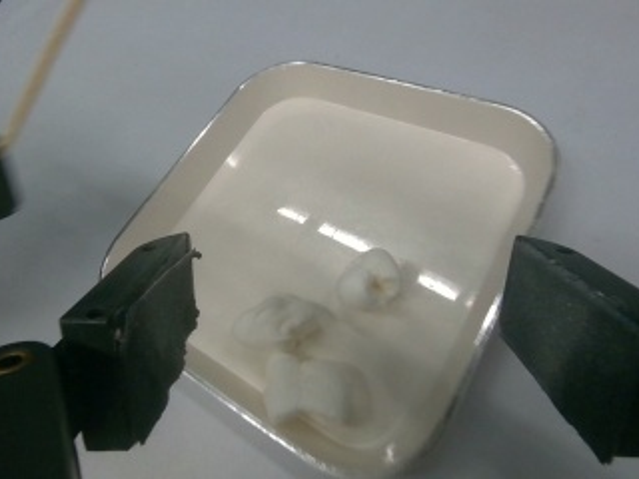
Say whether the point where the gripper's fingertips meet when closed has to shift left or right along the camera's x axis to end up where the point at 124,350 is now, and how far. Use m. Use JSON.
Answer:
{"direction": "left", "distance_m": 0.035}

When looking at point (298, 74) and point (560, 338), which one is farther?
point (298, 74)

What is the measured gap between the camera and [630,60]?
19.6 centimetres

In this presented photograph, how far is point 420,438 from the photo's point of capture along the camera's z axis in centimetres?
13.3

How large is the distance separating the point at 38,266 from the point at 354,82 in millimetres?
183

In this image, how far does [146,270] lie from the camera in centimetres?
7.8

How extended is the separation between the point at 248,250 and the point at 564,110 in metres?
0.15

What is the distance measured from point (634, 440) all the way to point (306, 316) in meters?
0.11

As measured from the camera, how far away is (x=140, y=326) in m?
0.07

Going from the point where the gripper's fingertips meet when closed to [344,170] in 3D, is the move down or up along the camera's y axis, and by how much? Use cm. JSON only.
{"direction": "up", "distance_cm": 3.8}

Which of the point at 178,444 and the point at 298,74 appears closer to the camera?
the point at 178,444

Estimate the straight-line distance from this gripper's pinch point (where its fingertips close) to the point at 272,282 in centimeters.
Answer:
7.3

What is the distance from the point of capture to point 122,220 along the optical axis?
219mm

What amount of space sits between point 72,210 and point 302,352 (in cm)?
15.5

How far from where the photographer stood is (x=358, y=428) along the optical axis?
0.15 m

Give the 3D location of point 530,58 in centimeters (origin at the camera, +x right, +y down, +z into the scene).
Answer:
(10.0, -8.6, 21.0)

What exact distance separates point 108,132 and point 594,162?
252mm

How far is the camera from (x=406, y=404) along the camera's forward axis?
5.76 inches

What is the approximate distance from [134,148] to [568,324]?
0.763ft

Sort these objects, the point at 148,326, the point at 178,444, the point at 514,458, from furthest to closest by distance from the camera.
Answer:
the point at 178,444
the point at 514,458
the point at 148,326

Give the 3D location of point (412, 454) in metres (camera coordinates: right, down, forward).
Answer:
(0.027, 0.063, 0.127)

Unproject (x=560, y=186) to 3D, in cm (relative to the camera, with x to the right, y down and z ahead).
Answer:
(9.5, -2.1, 17.4)

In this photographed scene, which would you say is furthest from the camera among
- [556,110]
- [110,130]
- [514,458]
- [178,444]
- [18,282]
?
[110,130]

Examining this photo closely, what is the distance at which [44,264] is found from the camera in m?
0.22

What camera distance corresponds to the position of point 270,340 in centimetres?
15.8

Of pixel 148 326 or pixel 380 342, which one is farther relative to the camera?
pixel 380 342

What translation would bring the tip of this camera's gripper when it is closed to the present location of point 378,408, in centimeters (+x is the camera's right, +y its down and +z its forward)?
(1.5, 5.1, 3.5)
